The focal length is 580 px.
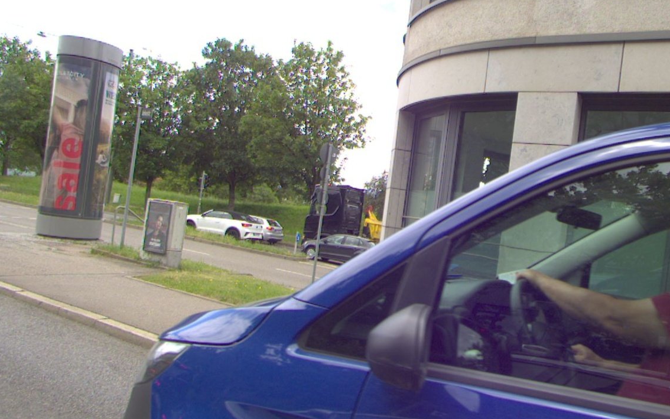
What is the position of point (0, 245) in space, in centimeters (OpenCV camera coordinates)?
(-648, 69, 1253)

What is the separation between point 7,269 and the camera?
30.2 feet

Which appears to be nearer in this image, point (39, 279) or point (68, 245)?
point (39, 279)

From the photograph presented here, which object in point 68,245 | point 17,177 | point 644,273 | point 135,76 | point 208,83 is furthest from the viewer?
point 17,177

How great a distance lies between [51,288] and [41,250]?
16.4 ft

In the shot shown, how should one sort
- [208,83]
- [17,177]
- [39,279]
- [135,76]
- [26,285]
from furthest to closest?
1. [17,177]
2. [208,83]
3. [135,76]
4. [39,279]
5. [26,285]

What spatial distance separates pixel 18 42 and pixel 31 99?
68.3ft

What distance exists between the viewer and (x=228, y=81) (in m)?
43.7

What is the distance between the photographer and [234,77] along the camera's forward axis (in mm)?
47457

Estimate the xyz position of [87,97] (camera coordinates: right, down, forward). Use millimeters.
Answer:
(-5975, -2645, 15421)

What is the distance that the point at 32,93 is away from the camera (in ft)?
144

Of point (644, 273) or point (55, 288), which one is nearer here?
point (644, 273)

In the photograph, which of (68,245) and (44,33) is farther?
(44,33)

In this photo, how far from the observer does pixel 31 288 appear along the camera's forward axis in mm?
7956

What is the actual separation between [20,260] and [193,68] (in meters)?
35.0

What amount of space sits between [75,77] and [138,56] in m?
28.3

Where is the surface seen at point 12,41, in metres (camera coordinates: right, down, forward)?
(-30.24, -15.36, 61.02)

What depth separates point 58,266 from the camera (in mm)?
10003

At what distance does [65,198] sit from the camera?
15.3 metres

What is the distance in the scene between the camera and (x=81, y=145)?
1544cm

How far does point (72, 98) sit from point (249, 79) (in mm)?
28246

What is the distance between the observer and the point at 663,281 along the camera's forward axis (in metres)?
1.20

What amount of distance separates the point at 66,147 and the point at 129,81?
25.2 meters
